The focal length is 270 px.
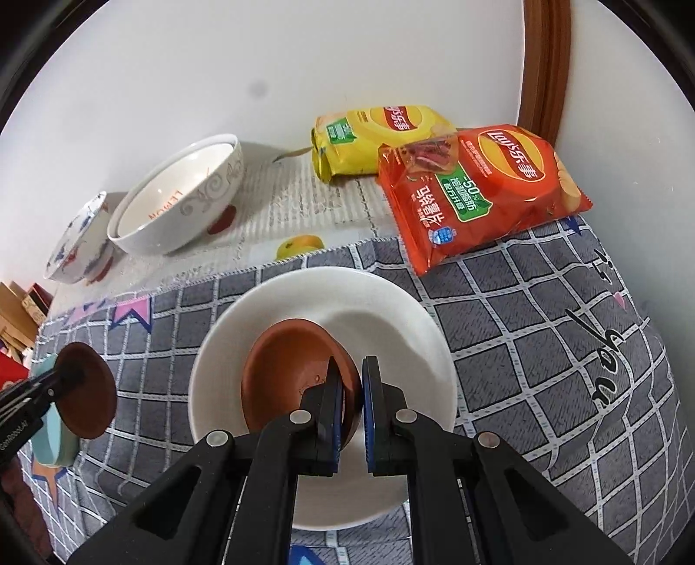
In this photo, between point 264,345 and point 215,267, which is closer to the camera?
point 264,345

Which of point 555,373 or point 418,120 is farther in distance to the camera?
point 418,120

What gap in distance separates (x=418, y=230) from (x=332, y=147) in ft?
0.448

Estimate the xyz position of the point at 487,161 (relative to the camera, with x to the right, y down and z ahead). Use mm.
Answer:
(106, -106, 172)

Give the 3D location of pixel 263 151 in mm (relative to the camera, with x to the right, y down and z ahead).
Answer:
(-131, -212, 335)

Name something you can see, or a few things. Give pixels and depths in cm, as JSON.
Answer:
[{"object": "white bowl", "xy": [391, 322], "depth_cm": 12.9}]

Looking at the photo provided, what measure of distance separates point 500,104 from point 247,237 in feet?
1.416

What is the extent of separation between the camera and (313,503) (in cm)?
8.7

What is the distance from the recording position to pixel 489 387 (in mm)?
139

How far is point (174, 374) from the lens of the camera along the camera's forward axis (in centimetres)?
17.4

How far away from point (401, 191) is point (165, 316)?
23.0 cm

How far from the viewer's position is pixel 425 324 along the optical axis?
0.377 ft

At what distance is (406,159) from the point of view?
0.184 meters

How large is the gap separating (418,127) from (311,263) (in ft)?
0.647

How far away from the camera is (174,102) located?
234mm

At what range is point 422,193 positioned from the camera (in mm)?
171

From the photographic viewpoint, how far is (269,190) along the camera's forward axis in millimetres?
290

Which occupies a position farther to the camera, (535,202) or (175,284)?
(175,284)
